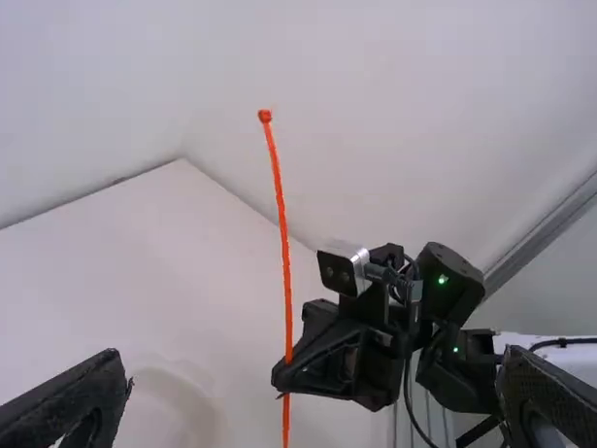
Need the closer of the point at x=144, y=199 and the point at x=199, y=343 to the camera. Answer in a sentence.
In the comparison between the point at x=144, y=199 and the point at x=199, y=343, the closer to the camera is the point at x=199, y=343.
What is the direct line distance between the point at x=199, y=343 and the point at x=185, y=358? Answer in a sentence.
The point at x=199, y=343 and the point at x=185, y=358 sit about 3.6 cm from each other.
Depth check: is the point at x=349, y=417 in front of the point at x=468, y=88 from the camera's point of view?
Yes.
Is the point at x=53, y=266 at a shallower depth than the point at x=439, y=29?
Yes.
